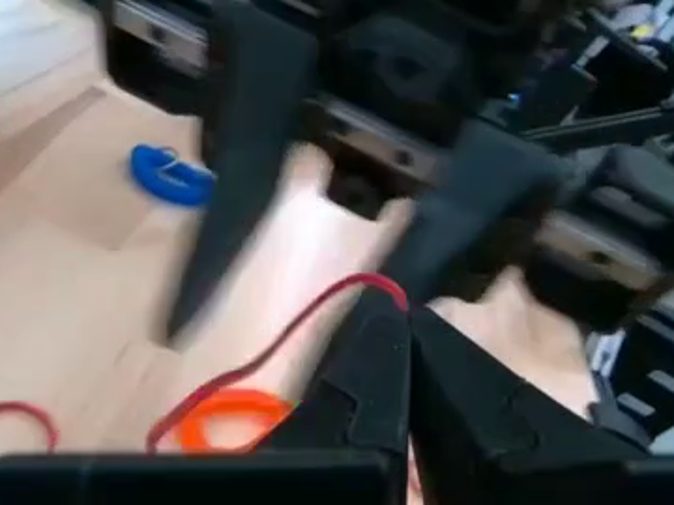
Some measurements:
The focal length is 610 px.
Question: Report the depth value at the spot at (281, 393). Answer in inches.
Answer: 12.9

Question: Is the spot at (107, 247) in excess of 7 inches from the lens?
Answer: Yes.

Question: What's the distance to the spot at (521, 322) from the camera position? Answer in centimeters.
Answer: 53.3

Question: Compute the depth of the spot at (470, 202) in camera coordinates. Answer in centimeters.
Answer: 14.3

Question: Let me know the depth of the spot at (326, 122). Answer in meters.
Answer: 0.172

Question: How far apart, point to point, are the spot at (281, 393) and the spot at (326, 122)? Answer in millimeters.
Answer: 194

